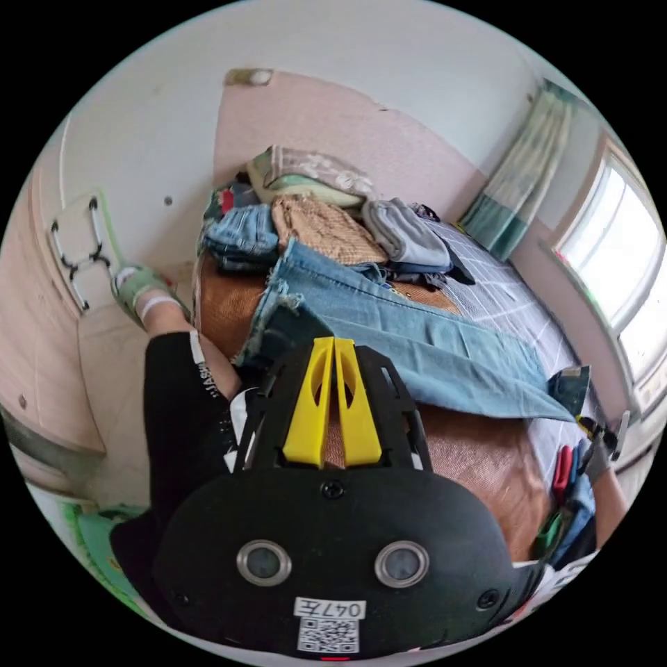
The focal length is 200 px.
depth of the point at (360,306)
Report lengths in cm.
Around 52.0 centimetres.
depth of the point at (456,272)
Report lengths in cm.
Around 83.7 centimetres.
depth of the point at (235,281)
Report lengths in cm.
Around 44.7 centimetres.
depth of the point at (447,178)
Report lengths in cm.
Around 128.3 centimetres.
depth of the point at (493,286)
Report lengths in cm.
Around 105.0 centimetres.
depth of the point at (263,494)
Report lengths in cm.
Around 4.4 centimetres.
